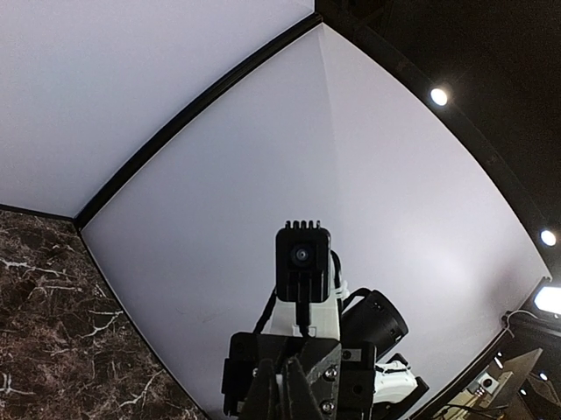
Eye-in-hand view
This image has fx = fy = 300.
What depth does the camera see the point at (x=480, y=358) at? ~58.0 centimeters
Depth check: which is nearer the camera, the point at (x=422, y=35) or the point at (x=387, y=143)? the point at (x=387, y=143)
How far away does the point at (x=411, y=198) sit from the point where this was shot? ~68.0 centimeters
What's the camera depth reading for the point at (x=480, y=127)? ~200.5 centimeters
In this photo, does the point at (x=487, y=105) lie less than 80 centimeters from the point the shot was taken from? Return a boolean. false
So how far away from us is the point at (x=310, y=156) in this picture? ~73.4 centimeters
